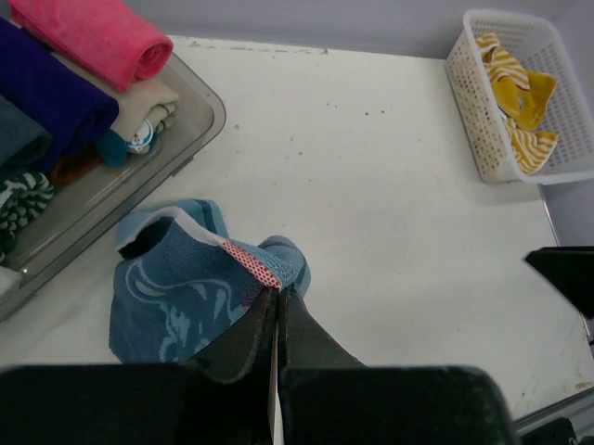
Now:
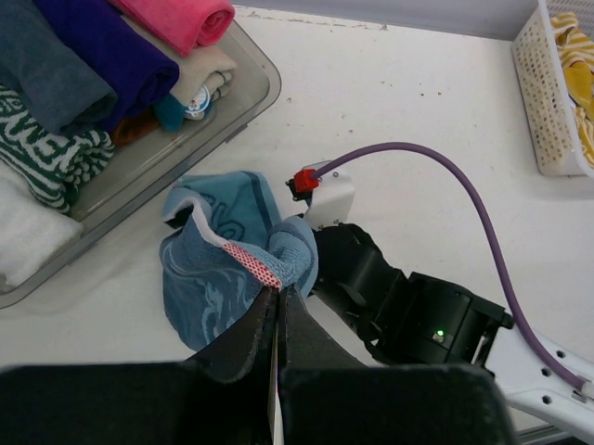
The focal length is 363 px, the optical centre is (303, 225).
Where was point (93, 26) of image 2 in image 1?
[19, 65]
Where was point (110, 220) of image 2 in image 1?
[54, 264]
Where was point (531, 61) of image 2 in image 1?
[463, 78]
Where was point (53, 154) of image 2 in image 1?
out of view
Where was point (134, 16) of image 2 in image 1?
[65, 53]
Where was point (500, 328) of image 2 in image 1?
moved
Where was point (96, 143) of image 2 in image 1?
[31, 186]
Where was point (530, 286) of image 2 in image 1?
[483, 288]
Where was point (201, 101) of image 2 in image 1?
[145, 135]
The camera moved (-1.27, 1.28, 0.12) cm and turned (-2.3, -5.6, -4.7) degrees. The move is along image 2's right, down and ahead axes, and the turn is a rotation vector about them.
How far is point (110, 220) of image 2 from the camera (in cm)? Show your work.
Match in image 1: (54, 264)
Lens distortion: small
Without the rotation = (54, 264) rotated by (2.3, 5.6, 4.7) degrees = (102, 230)
Shift in y = 230 - 220 = 10 px
Pixels from centre = 230 - 225 = 5 px
Depth = (focal length * move down - pixels from centre * move ahead) / shift = (363 * 1.28 - 5 * 0.12) / 10 = (464.64 - 0.6) / 10 = 464.04 / 10 = 46.4 cm
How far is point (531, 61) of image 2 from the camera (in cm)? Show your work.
Match in image 1: (463, 78)
Lens distortion: small
Without the rotation = (463, 78) rotated by (2.3, 5.6, 4.7) degrees = (524, 69)
Shift in y = 69 - 61 = 8 px, too small to triangulate
Depth by eye ≈ 64.7 cm
